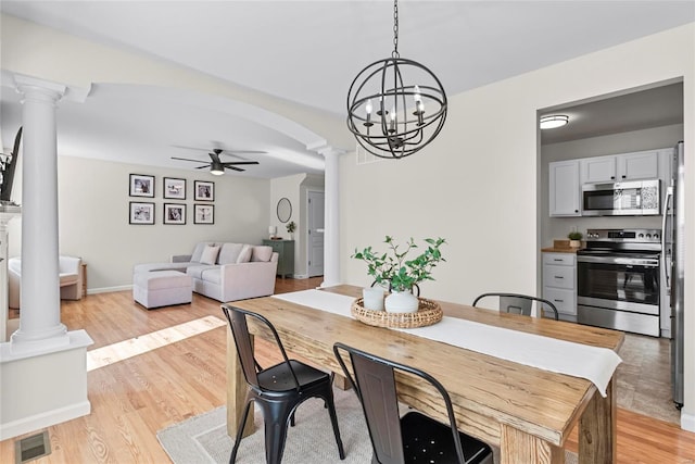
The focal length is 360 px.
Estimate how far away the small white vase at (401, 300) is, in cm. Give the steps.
Edge pixels: (384, 301), (419, 301)
Actual size ≈ 16.4 cm
Apparent size = 419 − 384 = 35 px
Depth = focal length × actual size ÷ apparent size = 360 × 16.4 ÷ 35 = 168.7 cm
